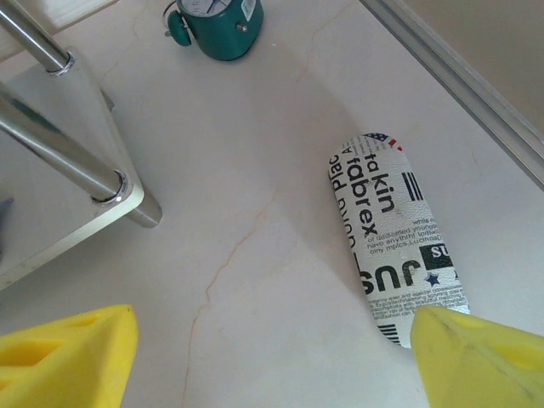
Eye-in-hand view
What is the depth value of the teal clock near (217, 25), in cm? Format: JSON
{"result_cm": 32.6}
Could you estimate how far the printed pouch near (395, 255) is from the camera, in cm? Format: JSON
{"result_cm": 22.3}
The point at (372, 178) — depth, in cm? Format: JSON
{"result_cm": 24.8}
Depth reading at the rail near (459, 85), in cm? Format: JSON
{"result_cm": 30.8}
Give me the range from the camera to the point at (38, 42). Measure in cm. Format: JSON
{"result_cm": 29.0}
